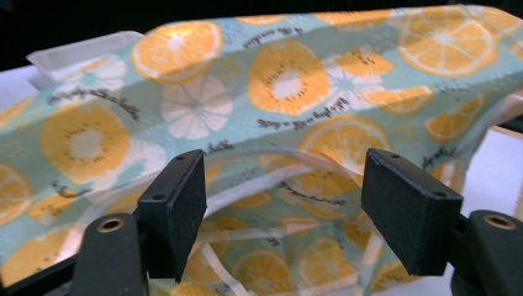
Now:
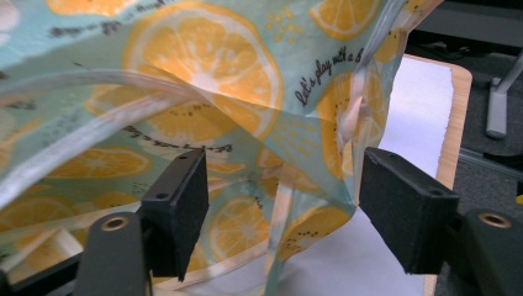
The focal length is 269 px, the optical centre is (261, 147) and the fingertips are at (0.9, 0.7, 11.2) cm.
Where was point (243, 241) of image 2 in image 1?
[326, 274]
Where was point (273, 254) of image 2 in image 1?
[361, 290]
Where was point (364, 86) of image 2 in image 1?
[452, 172]
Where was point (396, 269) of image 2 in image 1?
out of view
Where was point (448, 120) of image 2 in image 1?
[518, 193]
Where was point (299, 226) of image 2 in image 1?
[390, 270]
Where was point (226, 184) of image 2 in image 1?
[316, 225]
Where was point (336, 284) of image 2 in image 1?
out of view
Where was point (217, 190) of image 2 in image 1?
[309, 229]
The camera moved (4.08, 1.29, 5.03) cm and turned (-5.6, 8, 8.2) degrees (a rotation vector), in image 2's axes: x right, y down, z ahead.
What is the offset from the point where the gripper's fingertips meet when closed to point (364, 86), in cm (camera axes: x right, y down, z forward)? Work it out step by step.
In image 1: (452, 172)
Lens distortion: small
With the camera's turn undone = (452, 172) rotated by (5.6, -8, -8.2) degrees = (400, 122)
Disparity in x = 400 - 364 = 36 px
Pixels from centre = 400 - 261 = 139 px
Depth = (focal length * move right - pixels from centre * move ahead) / disparity = (269 * 4.08 - 139 * 5.03) / 36 = (1097.52 - 699.17) / 36 = 398.35 / 36 = 11.1 cm
Right of the camera = (x - centre x) * depth / focal length = (364 - 261) * 11.1 / 269 = 4.3 cm
Down from the camera = (y - centre y) * depth / focal length = (86 - 147) * 11.1 / 269 = -2.5 cm
From the fingertips = (right, down, depth) - fingertips = (4.3, -2.5, 11.1) - (0.9, 0.7, 11.2) = (3.4, -3.2, -0.1) cm
Would the fingertips close on that exact spot? no
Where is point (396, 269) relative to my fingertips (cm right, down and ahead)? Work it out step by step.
In image 1: out of view, so can't triangulate
Estimated depth: about 17.0 cm
Right of the camera: about 8.7 cm
Down from the camera: about 7.8 cm
From the fingertips = (right, down, depth) - fingertips = (8.7, 7.8, 17.0) - (0.9, 0.7, 11.2) = (7.8, 7.1, 5.8) cm
Would the fingertips close on that exact spot? no
